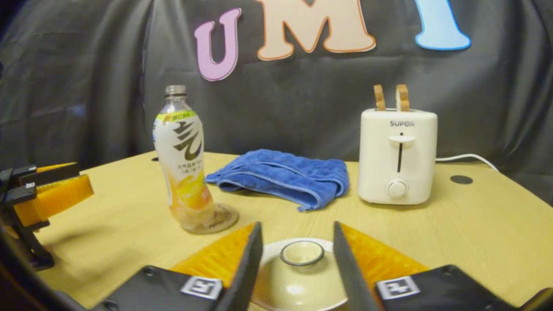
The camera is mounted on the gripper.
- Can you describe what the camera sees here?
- A light wooden-looking table holds a drink bottle, a folded blue towel and a white toaster with bread sticking out of the top. A round, pale dish-like object sits between the gripper's fingers at the front, and another gripper reaches in from the left. Behind the table is a dark covering with colourful letters on it.
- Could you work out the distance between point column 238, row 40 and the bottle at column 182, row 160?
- ~68.3 centimetres.
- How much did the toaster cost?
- The photo can't tell me that.
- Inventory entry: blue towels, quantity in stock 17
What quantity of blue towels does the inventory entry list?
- 17 towels
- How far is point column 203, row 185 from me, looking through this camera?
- ~28.5 centimetres.
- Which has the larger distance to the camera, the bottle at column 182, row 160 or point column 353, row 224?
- Point column 353, row 224.
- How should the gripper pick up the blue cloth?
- Pinch a raised fold of it and lift gently so the rest comes up with it.
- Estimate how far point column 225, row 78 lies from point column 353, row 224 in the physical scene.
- ~75.8 centimetres.
